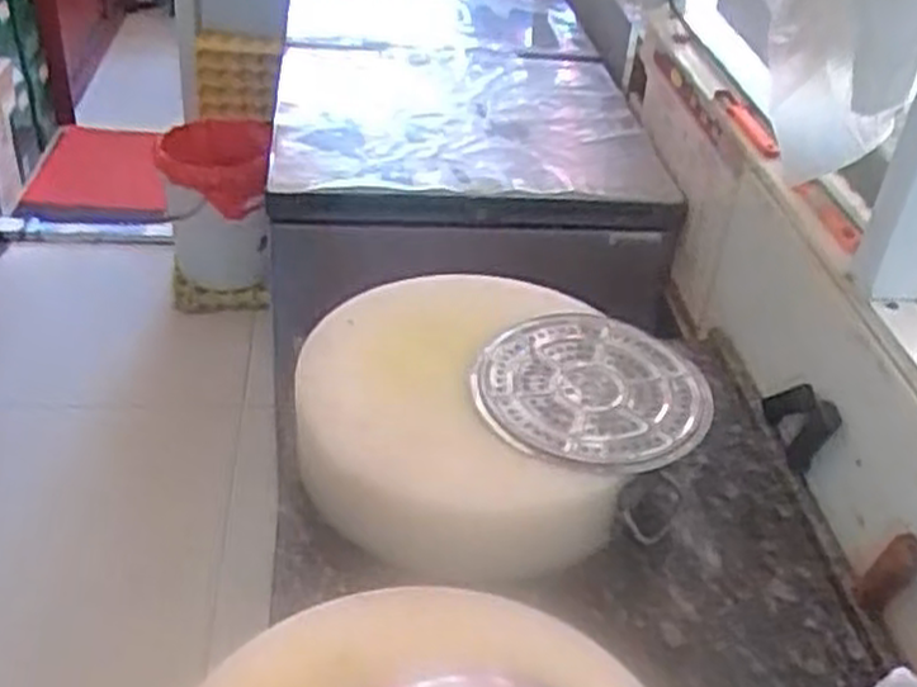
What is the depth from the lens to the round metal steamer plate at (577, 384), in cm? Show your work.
Opposite edges: (477, 356), (710, 429)
True span across the line of sight ≈ 25.2 cm
Span in pixels = √((710 − 477)² + (429 − 356)²) = 244 px
Focal length ≈ 980 px
Distance = focal length × true span / span in pixels = 980 × 25.2 / 244 = 101.2 cm
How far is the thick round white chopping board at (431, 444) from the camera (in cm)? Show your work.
Opposite edges: (301, 479), (627, 479)
True span across the line of sight ≈ 35.1 cm
Span in pixels = 627 − 301 = 326 px
Distance = focal length × true span / span in pixels = 980 × 35.1 / 326 = 105.5 cm
